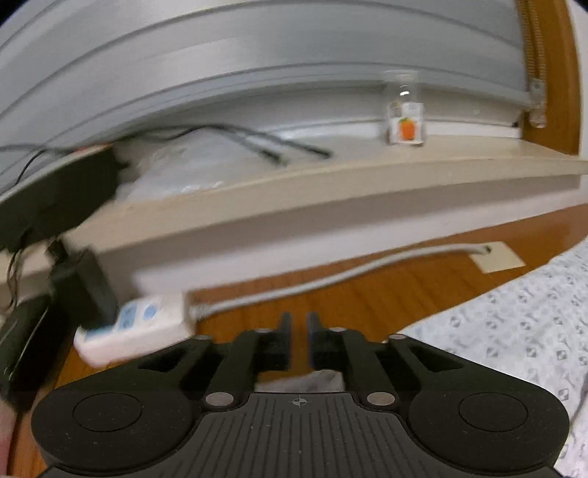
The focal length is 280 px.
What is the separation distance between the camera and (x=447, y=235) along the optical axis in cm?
31.5

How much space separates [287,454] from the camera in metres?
0.04

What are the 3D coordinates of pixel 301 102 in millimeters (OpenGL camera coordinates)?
(1, 172, -285)

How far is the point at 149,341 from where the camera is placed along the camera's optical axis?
0.20 meters

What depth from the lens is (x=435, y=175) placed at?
226mm

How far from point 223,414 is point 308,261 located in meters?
0.24

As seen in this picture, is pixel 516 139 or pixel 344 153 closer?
pixel 344 153

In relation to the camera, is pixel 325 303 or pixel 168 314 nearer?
pixel 168 314

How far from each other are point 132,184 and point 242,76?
0.523 feet

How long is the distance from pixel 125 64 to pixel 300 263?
12.04 inches

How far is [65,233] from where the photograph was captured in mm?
180

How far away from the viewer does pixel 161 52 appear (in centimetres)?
21.2

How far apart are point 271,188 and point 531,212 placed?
0.43m

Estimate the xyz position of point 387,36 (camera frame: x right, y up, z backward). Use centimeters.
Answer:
(10.5, 26.1, -24.6)

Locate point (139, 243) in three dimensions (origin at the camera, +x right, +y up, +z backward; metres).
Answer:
(-0.163, 0.008, -0.247)

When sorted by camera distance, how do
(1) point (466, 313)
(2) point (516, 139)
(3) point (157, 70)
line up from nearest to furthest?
1. (1) point (466, 313)
2. (3) point (157, 70)
3. (2) point (516, 139)

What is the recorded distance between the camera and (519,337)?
6.21 inches

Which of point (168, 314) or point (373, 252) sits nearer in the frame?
point (168, 314)

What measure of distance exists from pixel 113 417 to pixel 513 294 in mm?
291

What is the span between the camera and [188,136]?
26.2cm

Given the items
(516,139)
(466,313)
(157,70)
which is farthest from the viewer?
(516,139)

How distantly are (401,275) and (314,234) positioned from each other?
0.10 m

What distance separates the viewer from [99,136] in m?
0.23
